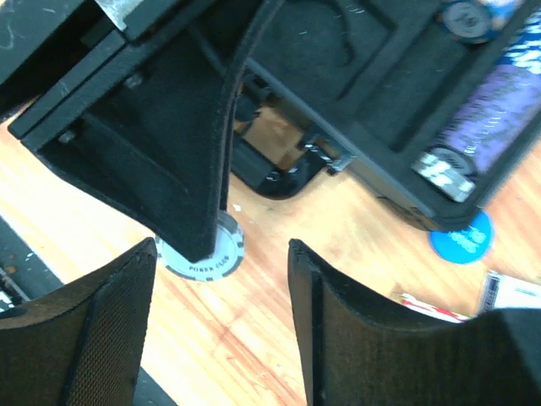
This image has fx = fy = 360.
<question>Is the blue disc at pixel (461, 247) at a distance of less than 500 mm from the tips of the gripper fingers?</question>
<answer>yes</answer>
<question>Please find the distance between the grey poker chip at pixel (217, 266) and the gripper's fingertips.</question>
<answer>1.9 cm</answer>
